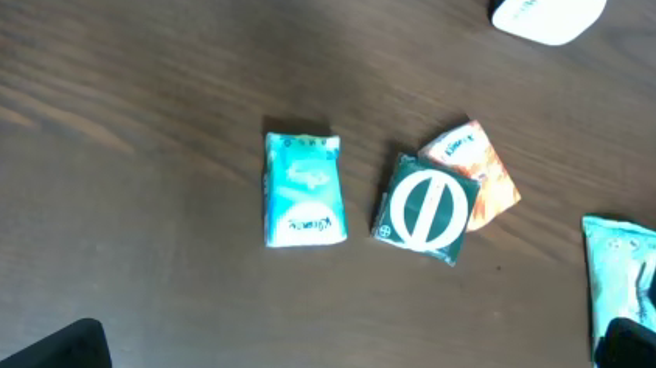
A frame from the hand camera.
Q1. How much jaw opening does the teal packet near (x=302, y=189) require?
[A] 5.1 centimeters
[B] 2.8 centimeters
A1. [A]

Q2. How long is the teal packet near (x=302, y=189) at its longest point?
[A] 3.5 centimeters
[B] 1.6 centimeters
[C] 7.6 centimeters
A2. [C]

Q3. what depth is the round logo near (x=423, y=206) at
[A] 16.6 centimeters
[B] 35.8 centimeters
[C] 7.7 centimeters
A3. [B]

Q4. For this image, determine the depth of the teal packet near (x=302, y=189).
[A] 47.9 centimeters
[B] 33.1 centimeters
[C] 22.9 centimeters
A4. [B]

Q5. Quick check: how far is the mint-green packet near (x=618, y=280) from the teal packet near (x=302, y=189)?
[A] 13.6 centimeters
[B] 28.4 centimeters
A5. [B]

Q6. Please tell me the depth of the mint-green packet near (x=618, y=280) as seen from the camera.
[A] 152.3 centimeters
[B] 42.2 centimeters
[C] 80.2 centimeters
[D] 22.2 centimeters
A6. [B]

